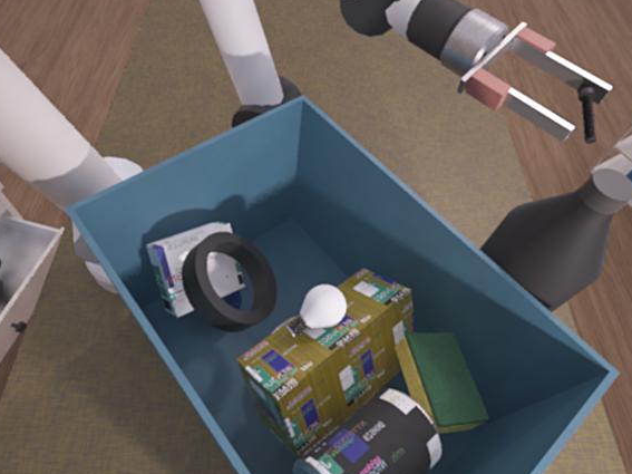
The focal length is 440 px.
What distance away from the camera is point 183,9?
914 millimetres

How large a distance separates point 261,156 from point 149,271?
0.606ft

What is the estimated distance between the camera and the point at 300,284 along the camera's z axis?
0.588 meters

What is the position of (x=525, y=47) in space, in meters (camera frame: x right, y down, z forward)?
(0.237, -0.214, 0.496)

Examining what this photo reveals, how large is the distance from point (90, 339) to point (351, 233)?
341 mm

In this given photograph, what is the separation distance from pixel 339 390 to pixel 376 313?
0.255 feet

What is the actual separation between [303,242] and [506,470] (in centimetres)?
37.6

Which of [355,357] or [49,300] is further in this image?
[49,300]

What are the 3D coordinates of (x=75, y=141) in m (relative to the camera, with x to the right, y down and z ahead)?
(-0.219, -0.087, 0.392)

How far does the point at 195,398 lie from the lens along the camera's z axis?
292 millimetres

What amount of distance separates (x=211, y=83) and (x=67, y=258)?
0.405 metres

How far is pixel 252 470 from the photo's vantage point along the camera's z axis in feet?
1.518

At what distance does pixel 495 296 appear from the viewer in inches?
15.32

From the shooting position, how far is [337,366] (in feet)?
1.265

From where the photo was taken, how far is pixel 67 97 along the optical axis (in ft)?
5.665

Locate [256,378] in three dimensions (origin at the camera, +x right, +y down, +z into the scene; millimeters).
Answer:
(-50, 121, 369)

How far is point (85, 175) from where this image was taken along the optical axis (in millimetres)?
409

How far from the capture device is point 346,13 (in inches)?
21.63

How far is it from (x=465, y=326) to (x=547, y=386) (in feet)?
0.289
